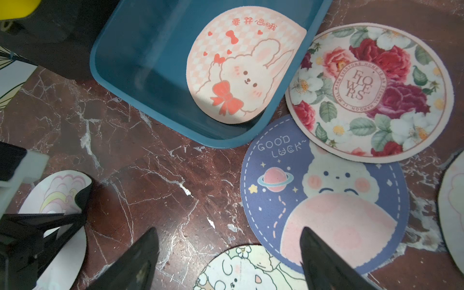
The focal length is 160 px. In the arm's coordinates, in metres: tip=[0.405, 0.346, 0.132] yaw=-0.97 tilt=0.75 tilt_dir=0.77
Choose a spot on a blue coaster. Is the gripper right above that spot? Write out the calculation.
Blue coaster: pixel (326, 200)
Going straight down, the gripper lands at: (242, 212)
Gap right in the image ≈ 0.096 m
Gap up in the image ≈ 0.015 m
Image right, in the arm's axes = (cos(yaw), sin(yaw)) = (cos(-0.97), sin(-0.97)) = (0.565, -0.825)
Image up, in the arm's axes = (-sin(yaw), cos(yaw)) = (0.825, 0.565)
Move = gap right × image right + gap up × image up = 0.096 × (0.565, -0.825) + 0.015 × (0.825, 0.565) = (0.067, -0.071) m
New position = tip + move = (0.405, 0.346) + (0.067, -0.071) = (0.472, 0.275) m
Distance to move = √(0.067² + (-0.071)²) = 0.098 m
Lined up (within 0.02 m)? 0.098 ≥ 0.02, so no
